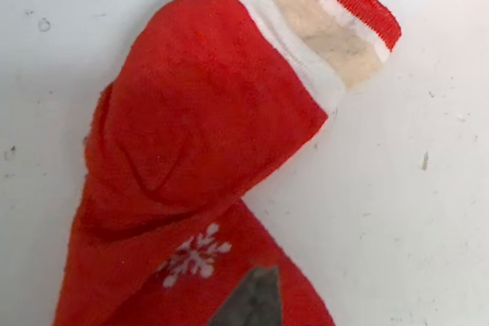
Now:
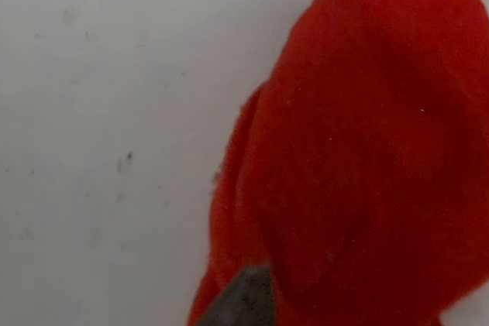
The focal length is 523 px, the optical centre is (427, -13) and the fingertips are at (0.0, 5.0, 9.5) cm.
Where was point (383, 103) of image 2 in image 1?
[195, 80]
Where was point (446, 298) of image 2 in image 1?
[245, 186]
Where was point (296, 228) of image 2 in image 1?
[145, 154]
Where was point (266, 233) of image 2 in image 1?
[125, 156]
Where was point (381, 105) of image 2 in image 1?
[194, 81]
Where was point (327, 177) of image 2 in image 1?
[162, 125]
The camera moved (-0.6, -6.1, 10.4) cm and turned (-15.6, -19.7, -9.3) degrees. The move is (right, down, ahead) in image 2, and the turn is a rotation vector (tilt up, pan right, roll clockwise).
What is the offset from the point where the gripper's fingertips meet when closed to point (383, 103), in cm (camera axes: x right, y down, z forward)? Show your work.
Same point in image 1: (195, 80)
Lens distortion: small
With the camera's turn undone = (195, 80) rotated by (15.6, 19.7, 9.3) degrees = (389, -87)
Disparity in y = -87 − 103 = -190 px
Pixels from centre = -87 − (-13) = -74 px
Depth = (focal length × move down − pixels from centre × move ahead) ÷ disparity = (523 × (-6.1) − (-74) × 10.4) ÷ (-190) = (-3190.3 − (-769.6)) ÷ (-190) = -2420.7 ÷ (-190) = 12.7 cm
Right of the camera ≈ -1.1 cm
Down from the camera ≈ 2.6 cm
From the fingertips = (right, down, depth) − fingertips = (-1.1, 2.6, 12.7) − (0.0, 5.0, 9.5) = (-1.1, -2.4, 3.2) cm
Between the fingers? no
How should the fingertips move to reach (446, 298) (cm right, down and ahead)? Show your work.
Same point in image 1: (245, 186)
Lens distortion: small
With the camera's turn undone = (245, 186) rotated by (15.6, 19.7, 9.3) degrees = (421, 13)
Disparity in y = 13 − 298 = -285 px
Pixels from centre = 13 − (-13) = 26 px
Depth = (focal length × move down − pixels from centre × move ahead) ÷ disparity = (523 × (-6.1) − 26 × 10.4) ÷ (-285) = (-3190.3 − 270.4) ÷ (-285) = -3460.7 ÷ (-285) = 12.1 cm
Right of the camera ≈ 0.4 cm
Down from the camera ≈ 6.7 cm
From the fingertips = (right, down, depth) − fingertips = (0.4, 6.7, 12.1) − (0.0, 5.0, 9.5) = (0.4, 1.7, 2.6) cm
Between the fingers? no
